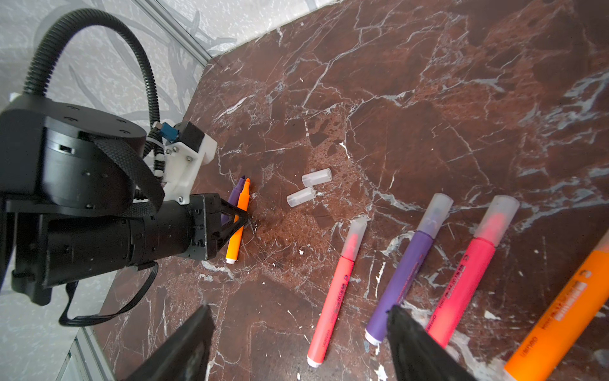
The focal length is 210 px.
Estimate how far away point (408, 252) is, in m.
0.19
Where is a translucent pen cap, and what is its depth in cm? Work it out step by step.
Pixel: (436, 213)
Endpoints: (426, 233), (446, 195)
Span in the image = sqrt((446 - 426)^2 + (233 - 195)^2) = 43 px
Actual span ≈ 3.6 cm
Depth = focal length * actual span / span in the image = 210 * 3.6 / 43 = 17.6 cm
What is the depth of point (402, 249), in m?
0.20
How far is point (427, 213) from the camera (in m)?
0.19
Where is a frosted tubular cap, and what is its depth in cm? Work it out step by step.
Pixel: (322, 176)
Endpoints: (302, 181), (331, 174)
Span in the image = sqrt((331 - 302)^2 + (181 - 174)^2) = 30 px
Actual span ≈ 3.8 cm
Depth = focal length * actual span / span in the image = 210 * 3.8 / 30 = 26.6 cm
